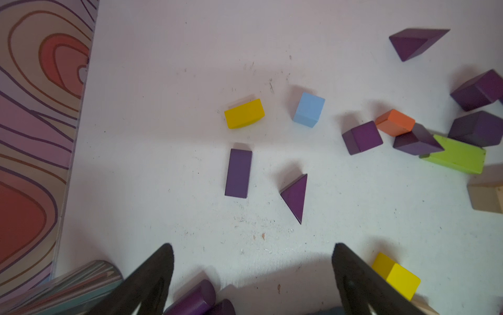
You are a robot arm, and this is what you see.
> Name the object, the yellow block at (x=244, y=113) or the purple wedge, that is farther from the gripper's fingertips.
The yellow block.
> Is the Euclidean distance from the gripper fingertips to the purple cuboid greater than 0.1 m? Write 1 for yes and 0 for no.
1
